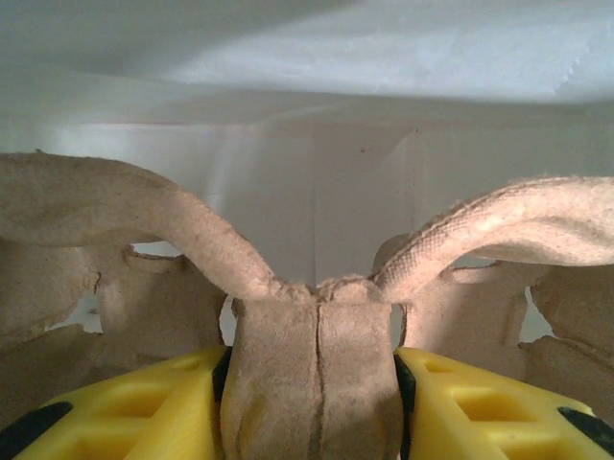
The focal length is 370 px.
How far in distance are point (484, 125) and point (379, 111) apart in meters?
0.08

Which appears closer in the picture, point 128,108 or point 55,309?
point 55,309

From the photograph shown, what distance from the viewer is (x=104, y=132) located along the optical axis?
0.790 ft

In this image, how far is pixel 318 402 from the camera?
66 millimetres

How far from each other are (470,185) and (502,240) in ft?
0.69

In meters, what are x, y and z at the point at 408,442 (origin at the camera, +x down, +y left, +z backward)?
(0.045, -0.022, -0.079)

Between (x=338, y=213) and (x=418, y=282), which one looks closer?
(x=418, y=282)

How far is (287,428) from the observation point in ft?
0.21

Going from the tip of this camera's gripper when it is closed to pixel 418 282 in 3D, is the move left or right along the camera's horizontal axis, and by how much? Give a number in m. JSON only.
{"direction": "right", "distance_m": 0.020}

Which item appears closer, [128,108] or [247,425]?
[247,425]

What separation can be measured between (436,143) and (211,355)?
238mm

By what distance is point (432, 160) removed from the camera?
269 millimetres

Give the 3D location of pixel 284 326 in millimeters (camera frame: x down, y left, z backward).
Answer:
(18, 4, -71)

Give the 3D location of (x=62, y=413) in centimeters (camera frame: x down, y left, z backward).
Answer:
(3.0, 4.0, -6.0)

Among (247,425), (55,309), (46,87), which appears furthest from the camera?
(46,87)

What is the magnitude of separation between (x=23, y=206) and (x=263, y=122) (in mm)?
198

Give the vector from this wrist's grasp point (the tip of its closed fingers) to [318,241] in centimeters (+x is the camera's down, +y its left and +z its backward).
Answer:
(-2.6, -0.6, -16.3)

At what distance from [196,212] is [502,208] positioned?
57 mm

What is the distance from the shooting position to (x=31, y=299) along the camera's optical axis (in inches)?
3.63

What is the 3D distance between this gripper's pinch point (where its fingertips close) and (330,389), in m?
0.03

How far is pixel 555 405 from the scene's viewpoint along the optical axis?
0.203 feet

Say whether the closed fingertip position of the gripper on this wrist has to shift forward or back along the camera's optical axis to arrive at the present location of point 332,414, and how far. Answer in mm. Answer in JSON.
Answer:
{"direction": "back", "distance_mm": 28}

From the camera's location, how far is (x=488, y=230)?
0.07 meters

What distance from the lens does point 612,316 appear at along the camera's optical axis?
0.345 feet

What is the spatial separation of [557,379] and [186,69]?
0.26 m

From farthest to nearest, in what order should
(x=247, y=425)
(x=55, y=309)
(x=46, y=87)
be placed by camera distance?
(x=46, y=87), (x=55, y=309), (x=247, y=425)

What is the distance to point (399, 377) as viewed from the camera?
0.268ft
